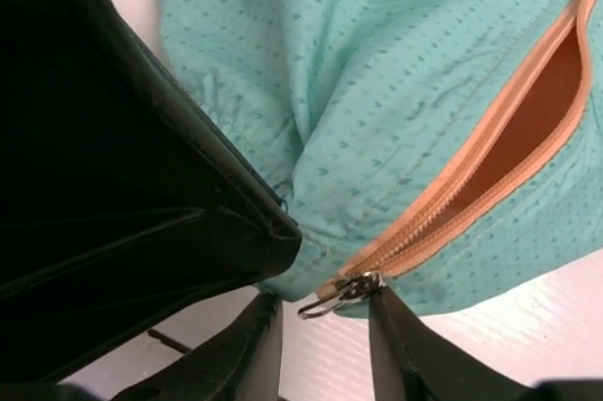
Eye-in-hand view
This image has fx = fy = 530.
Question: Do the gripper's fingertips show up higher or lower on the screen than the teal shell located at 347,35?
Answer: Lower.

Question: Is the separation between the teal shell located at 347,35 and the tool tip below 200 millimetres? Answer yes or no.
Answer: Yes

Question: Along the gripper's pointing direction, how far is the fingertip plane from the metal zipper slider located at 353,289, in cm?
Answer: Roughly 0.9 centimetres.

